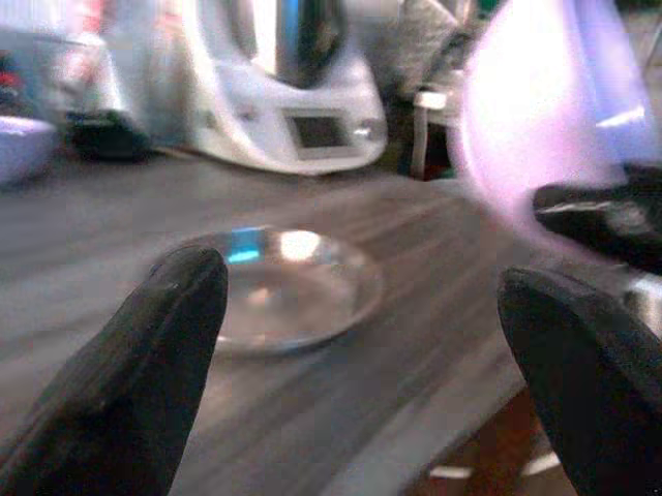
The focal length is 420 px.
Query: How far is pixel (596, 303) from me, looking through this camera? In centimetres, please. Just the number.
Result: 7.6
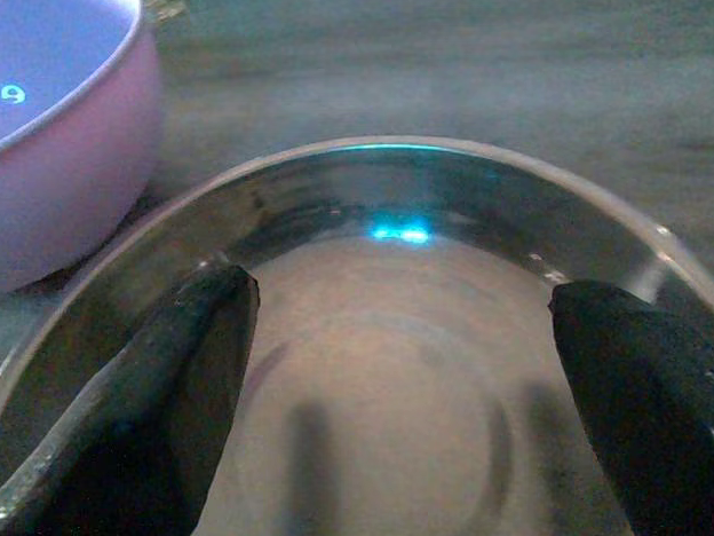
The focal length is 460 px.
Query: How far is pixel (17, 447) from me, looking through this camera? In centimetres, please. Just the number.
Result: 10.4
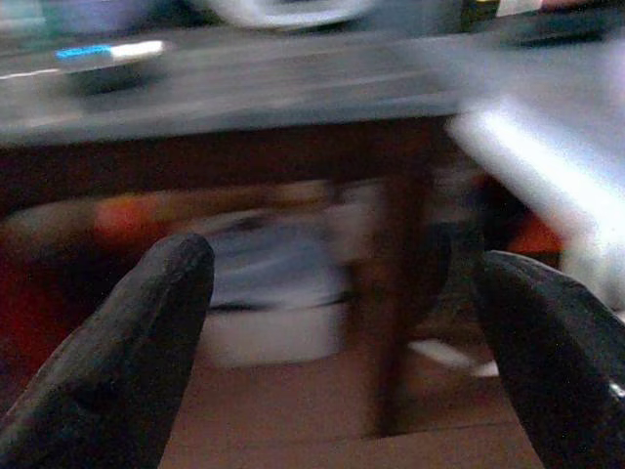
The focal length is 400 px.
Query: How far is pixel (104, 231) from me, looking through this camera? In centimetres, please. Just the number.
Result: 100.5
